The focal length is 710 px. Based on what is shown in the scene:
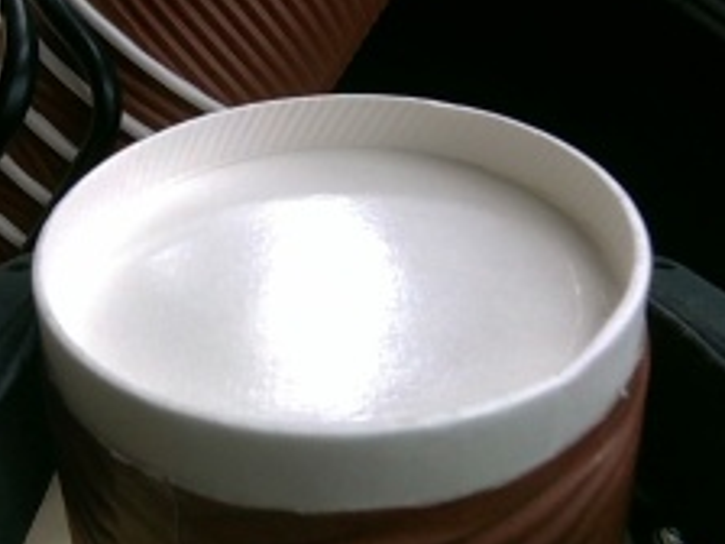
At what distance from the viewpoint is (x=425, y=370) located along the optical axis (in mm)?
72

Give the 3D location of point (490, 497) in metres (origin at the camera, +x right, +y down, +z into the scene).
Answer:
(0.011, 0.019, 0.063)

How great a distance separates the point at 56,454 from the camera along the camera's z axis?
0.08 meters

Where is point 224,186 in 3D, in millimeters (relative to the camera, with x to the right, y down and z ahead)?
(-20, -12, 98)

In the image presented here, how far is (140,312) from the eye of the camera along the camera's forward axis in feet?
0.25

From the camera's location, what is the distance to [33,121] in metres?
0.16

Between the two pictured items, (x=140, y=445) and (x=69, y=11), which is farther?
(x=69, y=11)

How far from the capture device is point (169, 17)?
15.1 centimetres

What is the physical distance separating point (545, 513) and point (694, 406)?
0.03 meters

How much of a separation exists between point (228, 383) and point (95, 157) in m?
0.10

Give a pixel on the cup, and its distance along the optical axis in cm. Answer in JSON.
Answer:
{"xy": [338, 354], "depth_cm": 7.3}

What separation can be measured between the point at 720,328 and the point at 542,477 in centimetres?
3.0

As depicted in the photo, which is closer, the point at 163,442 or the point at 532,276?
the point at 163,442

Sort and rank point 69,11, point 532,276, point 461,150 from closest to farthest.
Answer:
point 532,276 → point 461,150 → point 69,11

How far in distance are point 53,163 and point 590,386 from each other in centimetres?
13.7

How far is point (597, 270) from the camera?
0.08 meters

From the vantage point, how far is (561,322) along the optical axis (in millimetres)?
77

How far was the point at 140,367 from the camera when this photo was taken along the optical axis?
0.07 metres
